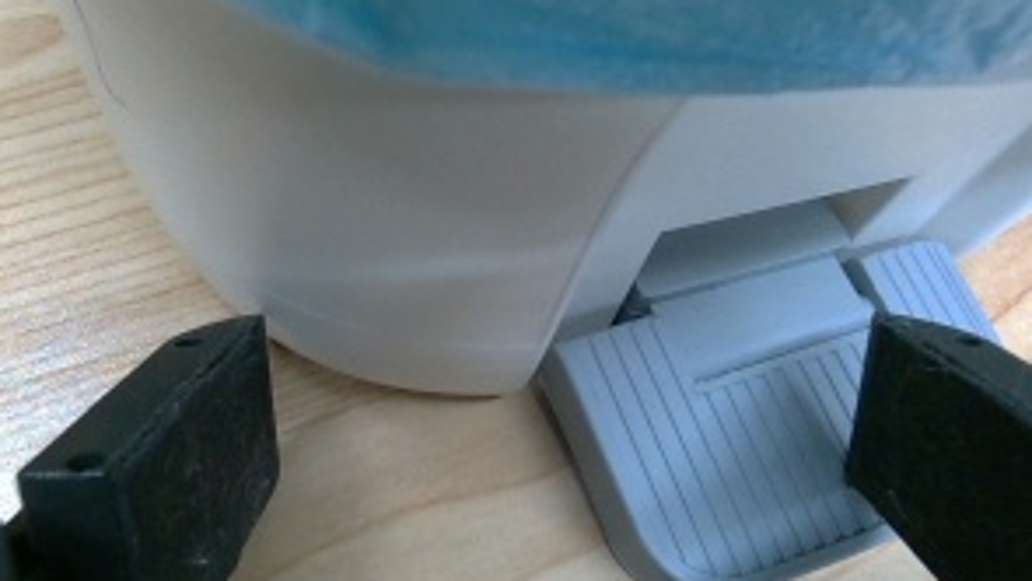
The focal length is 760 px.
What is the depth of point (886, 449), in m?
0.09
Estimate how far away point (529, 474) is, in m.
0.11
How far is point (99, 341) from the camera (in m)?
0.11
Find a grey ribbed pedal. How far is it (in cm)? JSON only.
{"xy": [711, 446], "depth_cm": 10.2}
